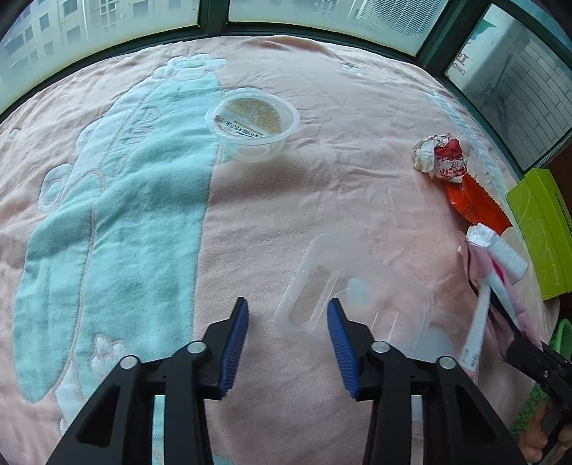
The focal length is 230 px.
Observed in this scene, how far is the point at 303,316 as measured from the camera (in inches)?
5.30

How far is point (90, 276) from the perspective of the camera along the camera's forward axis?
0.12 metres

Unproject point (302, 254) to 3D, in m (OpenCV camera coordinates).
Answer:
(0.011, 0.015, 0.152)

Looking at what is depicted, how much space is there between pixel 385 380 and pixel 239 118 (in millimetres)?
185

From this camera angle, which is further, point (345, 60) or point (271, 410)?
point (345, 60)

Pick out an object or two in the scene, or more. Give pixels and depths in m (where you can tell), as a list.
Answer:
- clear plastic tray (355, 302)
- round cup (252, 120): 0.170 m

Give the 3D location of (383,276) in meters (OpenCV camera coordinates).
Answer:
(0.071, 0.031, 0.157)

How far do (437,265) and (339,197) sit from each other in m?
0.10

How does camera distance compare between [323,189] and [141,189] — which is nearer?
[141,189]

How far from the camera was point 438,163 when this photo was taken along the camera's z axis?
0.20 meters

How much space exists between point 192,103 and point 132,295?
191 mm

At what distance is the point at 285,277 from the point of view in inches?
5.65

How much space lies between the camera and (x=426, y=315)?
14.9 cm

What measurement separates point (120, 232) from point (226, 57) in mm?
285

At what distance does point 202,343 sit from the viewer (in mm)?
77

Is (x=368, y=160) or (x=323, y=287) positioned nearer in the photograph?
(x=323, y=287)

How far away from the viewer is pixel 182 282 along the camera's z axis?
12.9 cm

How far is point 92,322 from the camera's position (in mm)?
104
